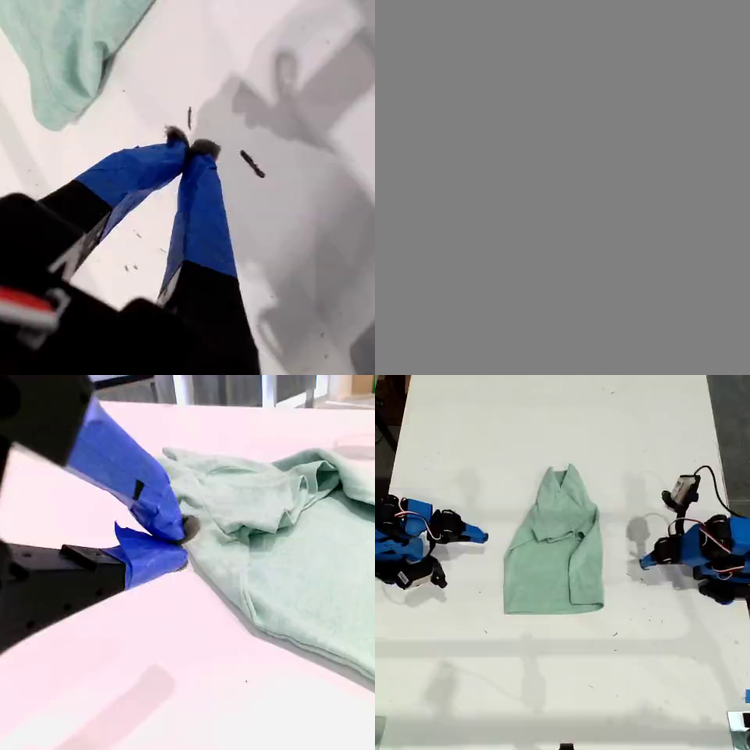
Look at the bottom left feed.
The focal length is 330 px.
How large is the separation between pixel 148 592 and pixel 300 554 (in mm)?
101

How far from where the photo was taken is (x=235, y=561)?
8.43 inches

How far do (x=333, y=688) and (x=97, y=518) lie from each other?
0.250 m

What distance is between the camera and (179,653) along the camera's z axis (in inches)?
6.23

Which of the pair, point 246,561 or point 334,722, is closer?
point 334,722

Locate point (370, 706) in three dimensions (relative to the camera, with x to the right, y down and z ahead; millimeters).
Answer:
(67, 58, 122)

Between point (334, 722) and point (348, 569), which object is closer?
point (334, 722)

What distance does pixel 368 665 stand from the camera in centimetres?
13.5

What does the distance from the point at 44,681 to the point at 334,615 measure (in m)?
0.137

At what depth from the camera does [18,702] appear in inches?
5.82

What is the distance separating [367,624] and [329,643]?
0.025 m

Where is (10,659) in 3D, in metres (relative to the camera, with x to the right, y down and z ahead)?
(-0.082, 0.050, 0.171)

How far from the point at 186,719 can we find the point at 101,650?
0.058m

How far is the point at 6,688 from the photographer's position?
0.511 ft

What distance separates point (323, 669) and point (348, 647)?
18 millimetres

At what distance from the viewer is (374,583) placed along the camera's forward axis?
0.181 meters

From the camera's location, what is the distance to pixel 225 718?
127 mm

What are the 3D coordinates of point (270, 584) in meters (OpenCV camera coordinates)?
(0.049, 0.014, 0.192)

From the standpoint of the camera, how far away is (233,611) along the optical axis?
178 mm

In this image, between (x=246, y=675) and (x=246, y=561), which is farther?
(x=246, y=561)

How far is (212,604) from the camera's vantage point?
18.6cm
